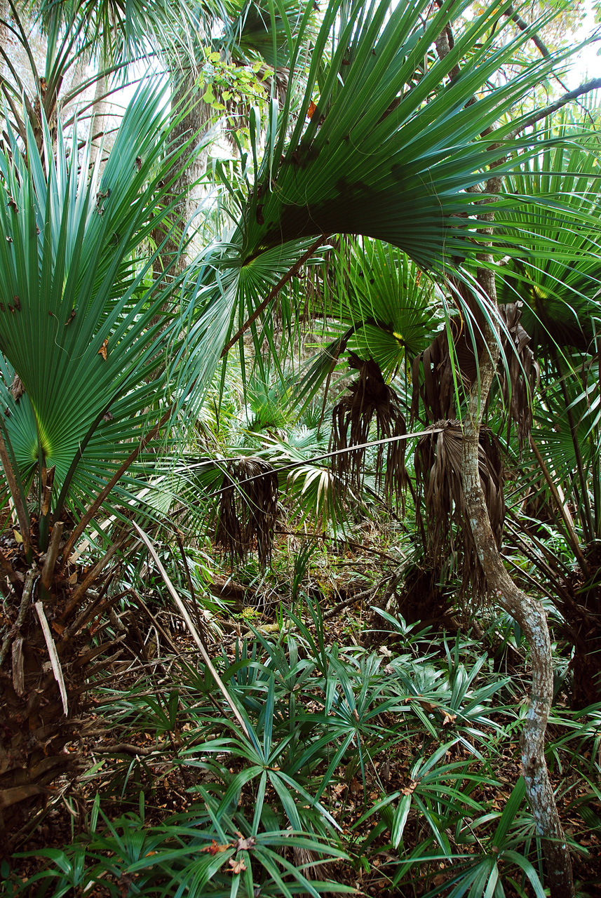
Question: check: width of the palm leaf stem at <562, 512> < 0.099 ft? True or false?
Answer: true

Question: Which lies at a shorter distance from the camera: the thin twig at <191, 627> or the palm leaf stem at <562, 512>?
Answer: It's the thin twig.

